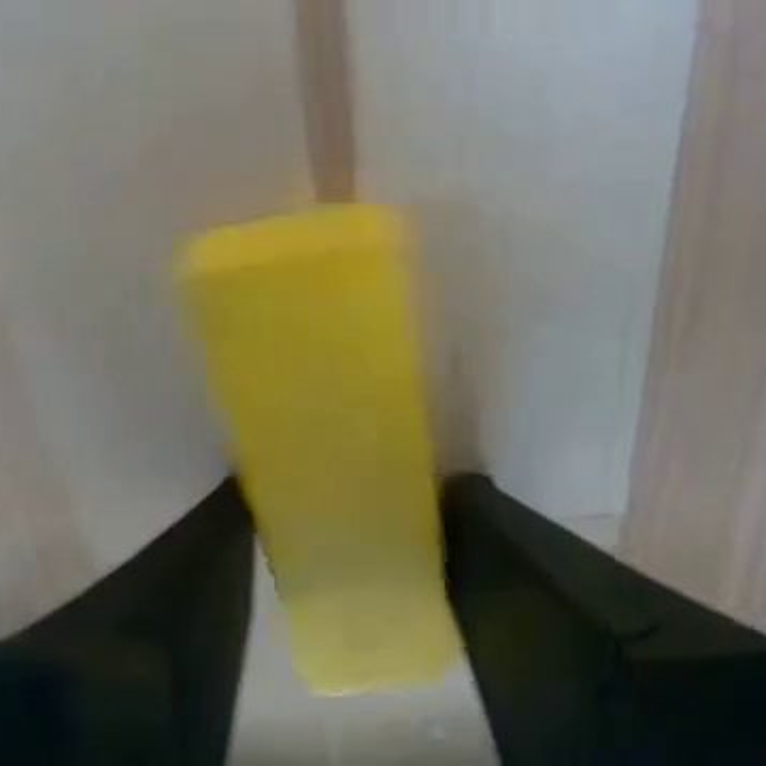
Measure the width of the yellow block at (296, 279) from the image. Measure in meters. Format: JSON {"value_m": 0.023}
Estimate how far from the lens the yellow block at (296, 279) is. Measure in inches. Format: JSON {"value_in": 2.9}
